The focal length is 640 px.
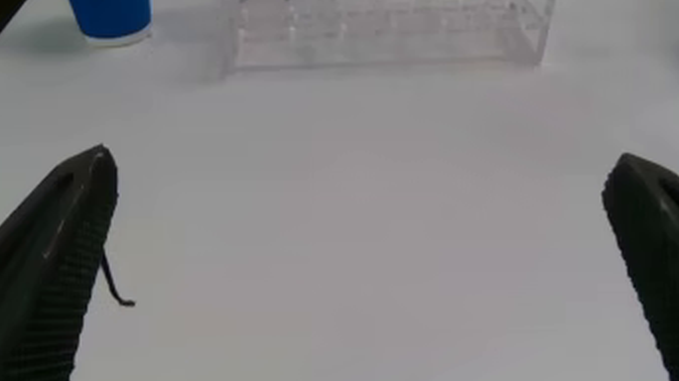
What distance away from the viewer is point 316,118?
1.412 feet

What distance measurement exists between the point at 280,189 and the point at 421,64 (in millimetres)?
170

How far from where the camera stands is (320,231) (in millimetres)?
350

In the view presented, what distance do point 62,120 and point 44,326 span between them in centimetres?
38.7

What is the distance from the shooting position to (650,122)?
0.42 m

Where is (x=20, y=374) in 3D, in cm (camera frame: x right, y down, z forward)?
(-3.8, 2.2, 7.4)

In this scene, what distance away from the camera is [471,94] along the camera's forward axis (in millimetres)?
451

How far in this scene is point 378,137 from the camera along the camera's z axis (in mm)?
412

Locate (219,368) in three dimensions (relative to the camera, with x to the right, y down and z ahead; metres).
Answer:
(-0.054, 0.080, 0.285)

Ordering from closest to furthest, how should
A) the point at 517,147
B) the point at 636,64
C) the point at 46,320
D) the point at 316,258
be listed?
the point at 46,320 < the point at 316,258 < the point at 517,147 < the point at 636,64

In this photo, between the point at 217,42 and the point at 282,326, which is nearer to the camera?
the point at 282,326

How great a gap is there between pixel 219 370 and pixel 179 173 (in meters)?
0.14

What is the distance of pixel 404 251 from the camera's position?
13.33 inches

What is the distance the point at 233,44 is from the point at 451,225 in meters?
0.22

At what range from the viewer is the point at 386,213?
0.36m

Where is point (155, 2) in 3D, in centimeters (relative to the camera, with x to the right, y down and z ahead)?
(-16.7, -17.0, 57.3)

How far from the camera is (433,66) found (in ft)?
1.57

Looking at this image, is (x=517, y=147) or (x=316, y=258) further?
(x=517, y=147)

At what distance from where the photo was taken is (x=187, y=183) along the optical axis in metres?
0.38

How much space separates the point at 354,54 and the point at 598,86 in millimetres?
173

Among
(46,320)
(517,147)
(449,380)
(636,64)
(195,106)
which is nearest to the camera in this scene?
(46,320)

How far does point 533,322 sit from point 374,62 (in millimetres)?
246

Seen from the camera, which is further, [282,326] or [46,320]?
[282,326]
